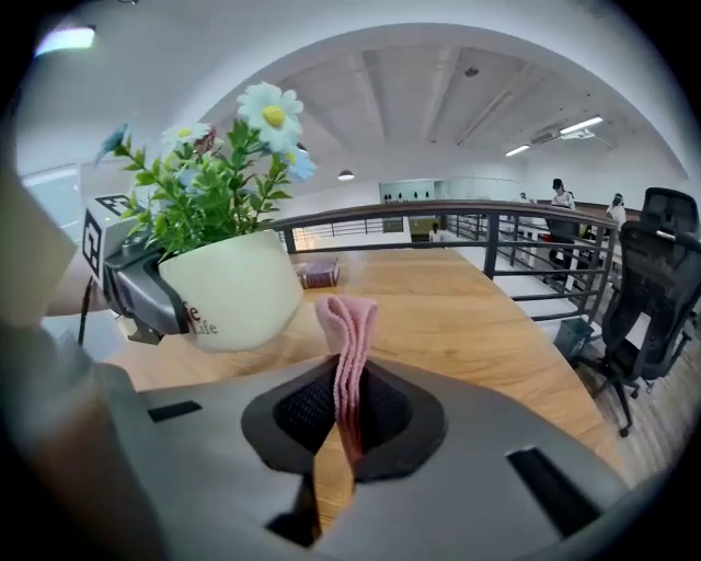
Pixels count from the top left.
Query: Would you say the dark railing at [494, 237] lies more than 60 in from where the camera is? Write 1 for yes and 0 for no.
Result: 0
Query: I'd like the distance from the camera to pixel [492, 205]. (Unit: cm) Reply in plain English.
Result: From the lens, pixel [492, 205] is about 66.6 cm away.
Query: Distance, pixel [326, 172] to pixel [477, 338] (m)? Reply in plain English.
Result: A string stretched from pixel [326, 172] to pixel [477, 338] would measure 6.468 m.
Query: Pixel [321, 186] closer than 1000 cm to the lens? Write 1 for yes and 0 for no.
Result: 1
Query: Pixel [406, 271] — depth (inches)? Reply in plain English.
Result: Pixel [406, 271] is at a depth of 20.8 in.
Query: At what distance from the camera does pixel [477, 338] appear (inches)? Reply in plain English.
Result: The distance from the camera to pixel [477, 338] is 8.7 in.
